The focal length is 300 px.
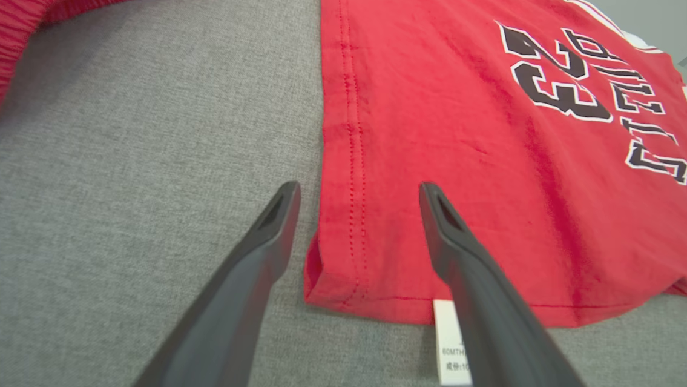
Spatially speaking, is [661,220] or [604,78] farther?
[604,78]

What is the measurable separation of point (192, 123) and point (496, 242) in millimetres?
149

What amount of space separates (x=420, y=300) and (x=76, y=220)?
136 mm

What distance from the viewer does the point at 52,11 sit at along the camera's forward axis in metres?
0.122

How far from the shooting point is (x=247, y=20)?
15.5 cm

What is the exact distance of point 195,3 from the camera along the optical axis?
15.1 centimetres

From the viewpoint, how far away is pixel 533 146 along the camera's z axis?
16.3 cm

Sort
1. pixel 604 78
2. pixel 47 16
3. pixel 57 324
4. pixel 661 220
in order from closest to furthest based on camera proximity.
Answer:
pixel 57 324
pixel 47 16
pixel 661 220
pixel 604 78

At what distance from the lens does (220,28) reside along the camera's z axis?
5.84 inches

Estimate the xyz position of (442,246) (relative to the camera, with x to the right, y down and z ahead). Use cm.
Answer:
(2.7, 1.4, 8.1)

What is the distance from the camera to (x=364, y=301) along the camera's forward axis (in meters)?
0.104

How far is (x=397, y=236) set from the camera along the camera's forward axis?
0.126m

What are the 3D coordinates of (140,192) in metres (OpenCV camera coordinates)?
(-0.079, 0.000, 0.115)

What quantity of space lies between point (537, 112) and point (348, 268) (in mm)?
153

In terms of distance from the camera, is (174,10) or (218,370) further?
(174,10)

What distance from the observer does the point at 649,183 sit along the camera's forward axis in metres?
0.183

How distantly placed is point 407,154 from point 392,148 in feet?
0.045

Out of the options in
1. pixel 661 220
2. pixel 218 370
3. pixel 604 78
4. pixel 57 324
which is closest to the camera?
pixel 218 370

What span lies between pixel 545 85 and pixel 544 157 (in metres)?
0.071

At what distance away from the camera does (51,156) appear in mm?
111

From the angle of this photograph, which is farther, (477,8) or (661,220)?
(477,8)

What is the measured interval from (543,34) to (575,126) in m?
0.095

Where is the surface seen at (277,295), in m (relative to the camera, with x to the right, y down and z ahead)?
(-0.026, 0.040, 0.119)
